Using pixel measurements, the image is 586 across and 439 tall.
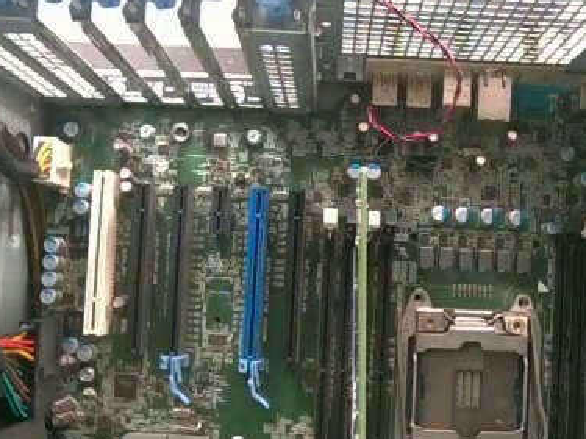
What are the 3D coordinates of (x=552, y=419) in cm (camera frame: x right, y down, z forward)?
(13.7, 10.6, 31.0)

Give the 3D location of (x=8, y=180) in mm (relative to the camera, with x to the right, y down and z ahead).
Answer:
(-141, -19, 316)

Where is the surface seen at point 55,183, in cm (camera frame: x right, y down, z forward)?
(-12.2, -1.8, 32.6)

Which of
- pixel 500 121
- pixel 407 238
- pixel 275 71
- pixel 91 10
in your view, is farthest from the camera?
pixel 407 238

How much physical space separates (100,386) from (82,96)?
154mm

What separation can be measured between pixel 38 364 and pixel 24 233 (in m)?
0.07

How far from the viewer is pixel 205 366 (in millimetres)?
326

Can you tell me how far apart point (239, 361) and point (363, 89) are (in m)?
0.16

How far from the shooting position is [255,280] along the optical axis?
0.32 meters

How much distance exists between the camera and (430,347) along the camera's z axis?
313mm

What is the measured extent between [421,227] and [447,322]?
0.173ft

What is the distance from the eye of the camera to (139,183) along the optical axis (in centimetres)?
33.3

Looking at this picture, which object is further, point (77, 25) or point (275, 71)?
point (275, 71)

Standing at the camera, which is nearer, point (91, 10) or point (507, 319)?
point (91, 10)

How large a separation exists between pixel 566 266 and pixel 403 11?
0.16 meters

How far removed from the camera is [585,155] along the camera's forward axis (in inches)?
12.91

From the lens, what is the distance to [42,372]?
30.9 cm

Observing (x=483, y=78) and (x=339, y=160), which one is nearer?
(x=483, y=78)

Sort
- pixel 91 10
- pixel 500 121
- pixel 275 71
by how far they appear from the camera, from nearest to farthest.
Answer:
pixel 91 10, pixel 275 71, pixel 500 121

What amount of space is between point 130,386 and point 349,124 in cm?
18.3

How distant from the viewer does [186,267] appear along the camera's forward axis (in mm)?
330

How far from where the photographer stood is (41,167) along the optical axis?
0.31 metres

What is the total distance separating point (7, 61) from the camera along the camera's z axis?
285 millimetres
